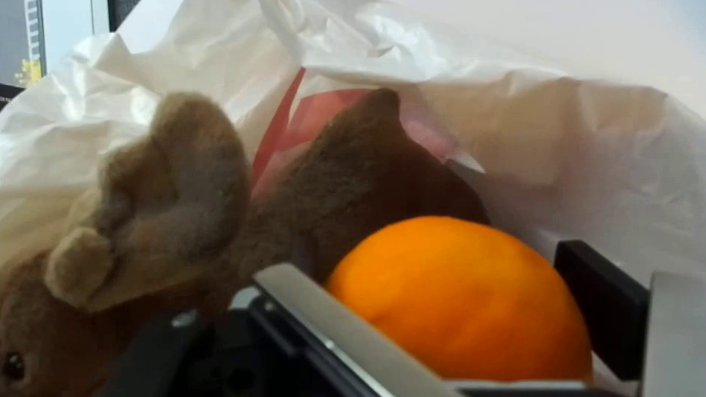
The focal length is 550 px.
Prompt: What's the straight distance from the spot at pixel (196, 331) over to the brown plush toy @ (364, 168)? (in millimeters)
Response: 83 millimeters

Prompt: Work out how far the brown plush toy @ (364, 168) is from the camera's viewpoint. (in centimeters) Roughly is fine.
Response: 17 centimeters

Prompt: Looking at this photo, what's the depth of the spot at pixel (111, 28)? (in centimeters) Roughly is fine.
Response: 125 centimeters

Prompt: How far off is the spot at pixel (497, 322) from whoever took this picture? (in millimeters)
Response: 125 millimeters

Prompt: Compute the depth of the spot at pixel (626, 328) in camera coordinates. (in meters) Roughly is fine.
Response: 0.13 meters

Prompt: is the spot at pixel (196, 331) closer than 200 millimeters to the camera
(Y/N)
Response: Y

